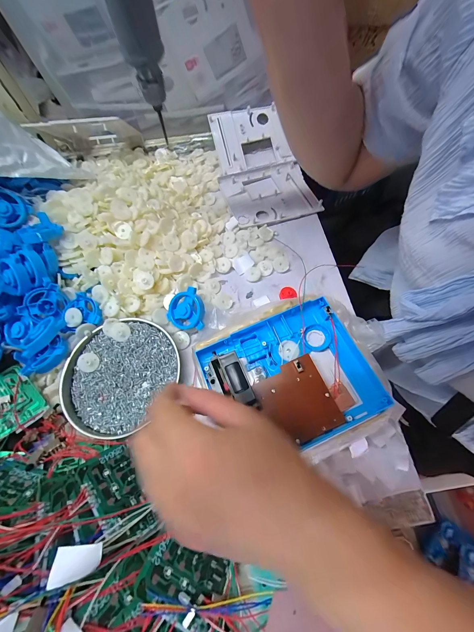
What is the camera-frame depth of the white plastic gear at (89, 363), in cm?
30.3
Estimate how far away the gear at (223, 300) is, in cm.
34.5
